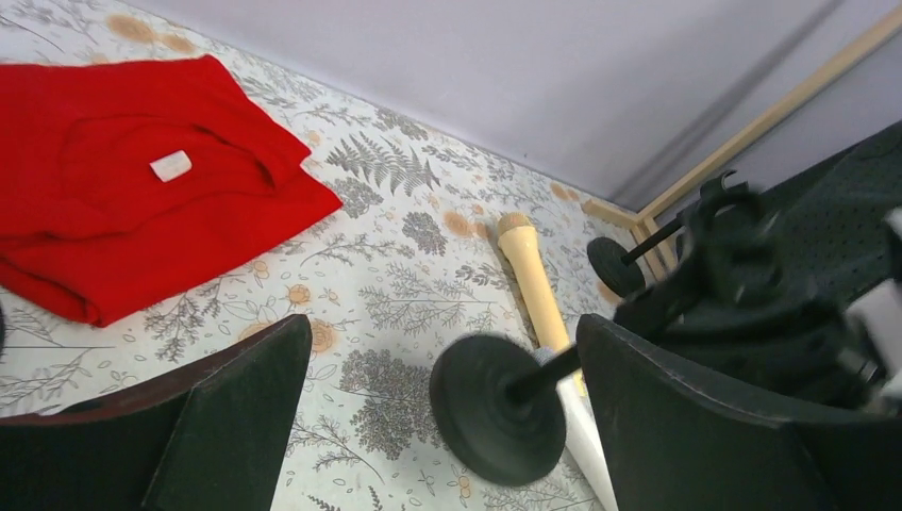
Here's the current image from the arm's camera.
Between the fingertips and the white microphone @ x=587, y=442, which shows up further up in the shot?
the fingertips

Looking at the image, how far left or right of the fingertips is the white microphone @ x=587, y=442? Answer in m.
0.127 to the right

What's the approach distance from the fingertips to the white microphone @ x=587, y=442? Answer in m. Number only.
0.061

